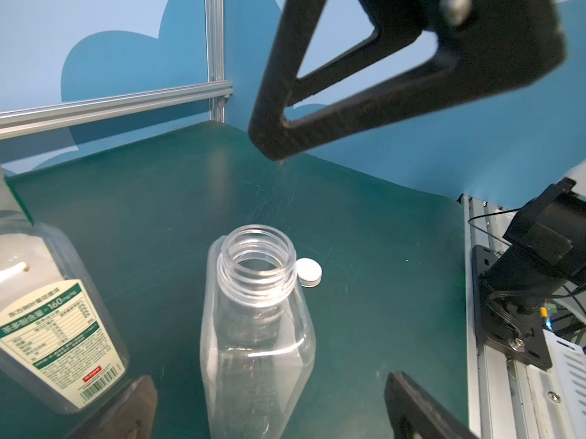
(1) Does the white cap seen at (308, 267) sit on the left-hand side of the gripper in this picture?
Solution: No
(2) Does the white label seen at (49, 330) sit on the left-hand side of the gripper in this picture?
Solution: Yes
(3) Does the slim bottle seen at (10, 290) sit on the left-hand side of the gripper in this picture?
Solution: Yes
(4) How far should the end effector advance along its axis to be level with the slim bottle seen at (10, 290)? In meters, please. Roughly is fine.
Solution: Approx. 0.03 m
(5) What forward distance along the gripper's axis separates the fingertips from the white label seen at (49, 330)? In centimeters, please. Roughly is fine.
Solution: Approx. 4 cm
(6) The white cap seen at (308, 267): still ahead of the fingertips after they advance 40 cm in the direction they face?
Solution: No
